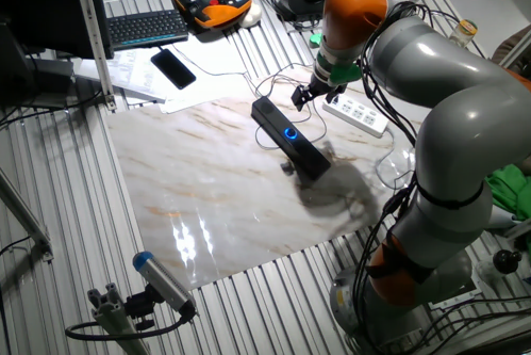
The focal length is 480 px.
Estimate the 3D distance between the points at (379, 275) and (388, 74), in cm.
39.9
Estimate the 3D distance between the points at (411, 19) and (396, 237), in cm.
41.1
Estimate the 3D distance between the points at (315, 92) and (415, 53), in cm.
43.8
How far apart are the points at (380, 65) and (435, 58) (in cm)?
10.0
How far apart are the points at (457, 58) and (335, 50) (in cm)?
30.6
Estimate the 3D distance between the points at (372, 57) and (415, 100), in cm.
11.5
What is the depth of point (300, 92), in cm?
123.4
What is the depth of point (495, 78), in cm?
76.6
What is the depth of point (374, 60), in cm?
89.6
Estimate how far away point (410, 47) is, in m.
0.835
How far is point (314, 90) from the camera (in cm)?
124.2
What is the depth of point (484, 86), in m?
0.754
